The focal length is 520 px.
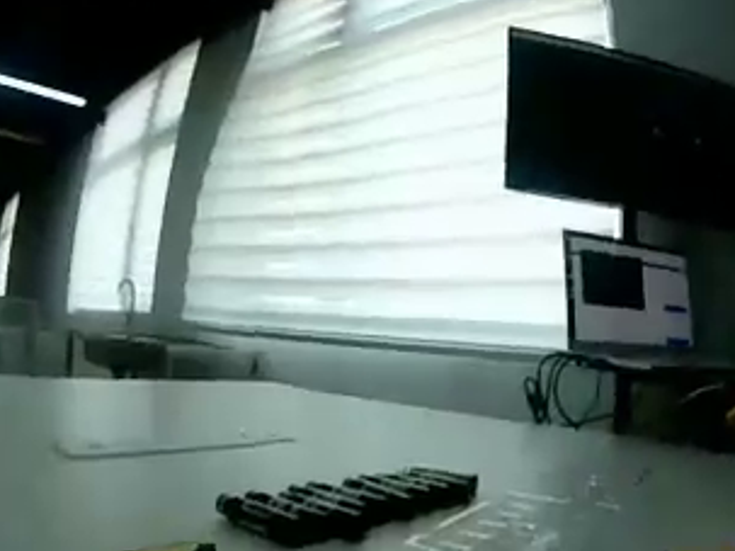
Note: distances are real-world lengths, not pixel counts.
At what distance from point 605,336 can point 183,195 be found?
241.3 centimetres

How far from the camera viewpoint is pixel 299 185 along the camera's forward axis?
83.17 inches

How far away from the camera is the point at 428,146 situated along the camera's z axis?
1726mm

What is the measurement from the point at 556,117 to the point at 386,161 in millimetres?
787

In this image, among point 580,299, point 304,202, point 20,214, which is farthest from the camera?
point 20,214

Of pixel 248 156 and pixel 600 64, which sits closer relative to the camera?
pixel 600 64

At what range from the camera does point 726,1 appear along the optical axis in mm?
1096

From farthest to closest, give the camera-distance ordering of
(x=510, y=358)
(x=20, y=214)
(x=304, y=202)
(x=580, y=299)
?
(x=20, y=214) → (x=304, y=202) → (x=510, y=358) → (x=580, y=299)

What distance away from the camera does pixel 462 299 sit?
1.56 m

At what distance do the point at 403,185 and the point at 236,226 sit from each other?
94.6 centimetres

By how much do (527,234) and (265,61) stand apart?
5.655ft

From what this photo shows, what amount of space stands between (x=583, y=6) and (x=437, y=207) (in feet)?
2.80

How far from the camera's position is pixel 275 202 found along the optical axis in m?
2.20

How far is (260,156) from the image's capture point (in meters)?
2.33

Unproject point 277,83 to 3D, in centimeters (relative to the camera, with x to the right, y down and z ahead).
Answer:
(-44.4, -92.9, 234.6)

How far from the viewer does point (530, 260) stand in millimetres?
1440

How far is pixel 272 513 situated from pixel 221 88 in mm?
2771

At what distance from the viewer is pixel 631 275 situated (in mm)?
999

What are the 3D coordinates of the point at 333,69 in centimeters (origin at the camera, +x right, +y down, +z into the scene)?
(-16.3, -89.8, 211.4)

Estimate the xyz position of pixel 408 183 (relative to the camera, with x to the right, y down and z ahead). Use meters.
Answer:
(0.137, -0.319, 1.755)

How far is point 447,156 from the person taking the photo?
1.67 m

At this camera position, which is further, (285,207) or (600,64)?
(285,207)
